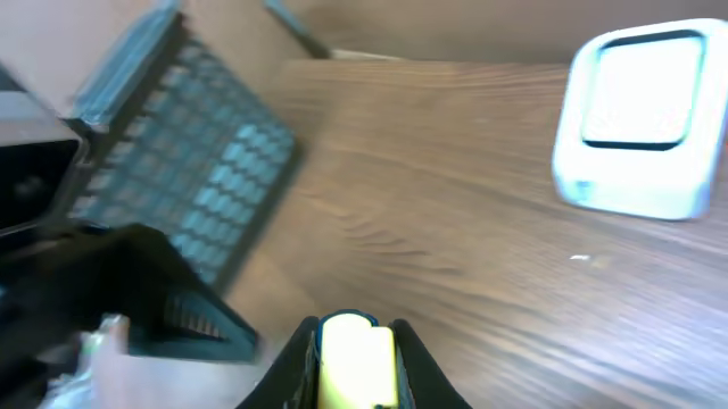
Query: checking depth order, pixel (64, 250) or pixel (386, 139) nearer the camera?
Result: pixel (64, 250)
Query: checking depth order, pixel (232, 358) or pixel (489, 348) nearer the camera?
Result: pixel (232, 358)
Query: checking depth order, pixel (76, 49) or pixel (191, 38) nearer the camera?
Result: pixel (191, 38)
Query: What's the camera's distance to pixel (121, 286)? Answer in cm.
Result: approx. 17.2 cm
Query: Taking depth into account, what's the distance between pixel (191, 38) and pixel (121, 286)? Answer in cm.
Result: approx. 37.1 cm
